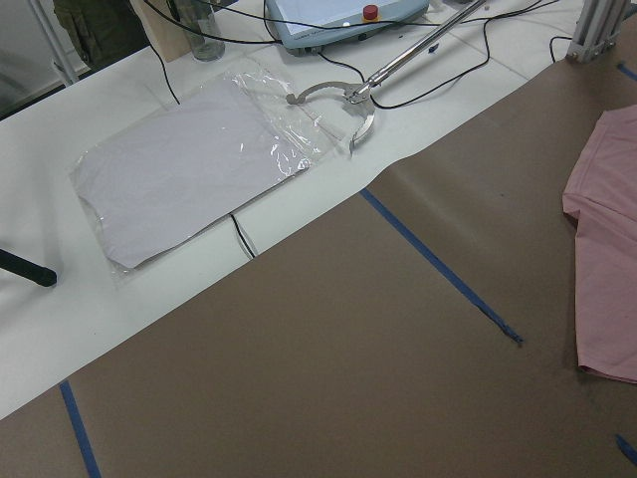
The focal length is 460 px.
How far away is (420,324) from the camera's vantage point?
0.475m

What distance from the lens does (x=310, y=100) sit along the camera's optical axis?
841 millimetres

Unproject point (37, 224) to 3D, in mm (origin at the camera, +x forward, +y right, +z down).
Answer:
(764, -465, -28)

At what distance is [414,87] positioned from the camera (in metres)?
0.825

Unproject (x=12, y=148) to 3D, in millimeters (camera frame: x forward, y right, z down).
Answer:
(879, -584, -177)

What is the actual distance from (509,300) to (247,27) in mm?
815

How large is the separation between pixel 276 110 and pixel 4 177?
50.9 centimetres

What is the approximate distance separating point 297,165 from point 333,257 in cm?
26.9

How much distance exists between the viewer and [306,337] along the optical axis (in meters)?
0.485

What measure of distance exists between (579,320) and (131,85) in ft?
2.925

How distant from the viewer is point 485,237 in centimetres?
51.9

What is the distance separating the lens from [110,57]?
123.1 centimetres

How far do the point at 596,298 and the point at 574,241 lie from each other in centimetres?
6.9

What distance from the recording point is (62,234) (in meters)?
0.744

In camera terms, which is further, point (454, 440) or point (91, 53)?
point (91, 53)

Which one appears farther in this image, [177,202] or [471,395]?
[177,202]

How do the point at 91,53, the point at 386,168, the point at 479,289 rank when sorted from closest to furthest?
1. the point at 479,289
2. the point at 386,168
3. the point at 91,53

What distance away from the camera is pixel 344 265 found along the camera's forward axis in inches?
20.67

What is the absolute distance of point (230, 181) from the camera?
0.753 metres

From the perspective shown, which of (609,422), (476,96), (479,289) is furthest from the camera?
(476,96)

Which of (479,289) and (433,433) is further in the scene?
(479,289)

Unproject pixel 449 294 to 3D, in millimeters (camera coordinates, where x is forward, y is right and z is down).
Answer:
(489, 138, 55)

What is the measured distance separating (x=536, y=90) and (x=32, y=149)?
2.857 ft
